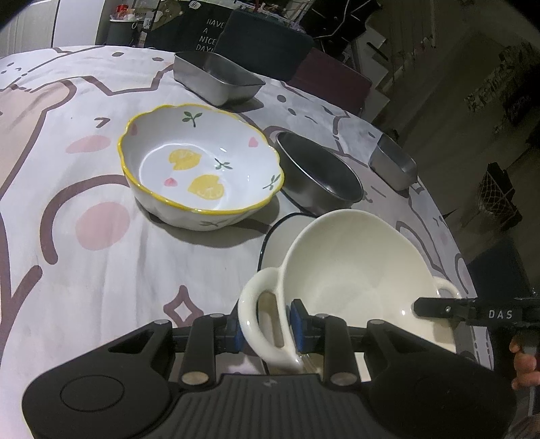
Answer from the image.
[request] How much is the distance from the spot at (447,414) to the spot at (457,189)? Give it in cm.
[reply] 279.6 cm
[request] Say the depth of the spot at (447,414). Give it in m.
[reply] 0.038 m
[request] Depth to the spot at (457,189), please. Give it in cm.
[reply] 198.6 cm
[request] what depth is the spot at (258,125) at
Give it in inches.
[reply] 14.0 in
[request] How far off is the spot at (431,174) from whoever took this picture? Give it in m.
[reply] 2.289 m
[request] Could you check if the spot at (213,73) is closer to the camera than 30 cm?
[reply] No
